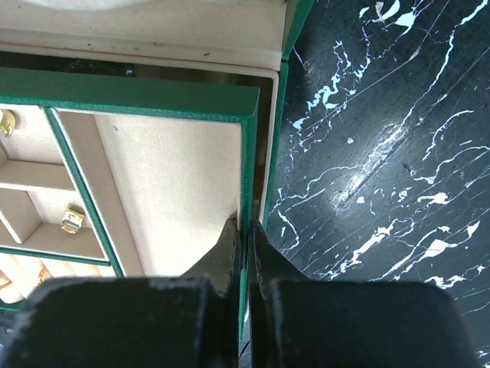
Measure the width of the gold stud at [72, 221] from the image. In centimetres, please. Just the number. 1.0
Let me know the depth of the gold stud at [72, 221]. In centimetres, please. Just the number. 15.4
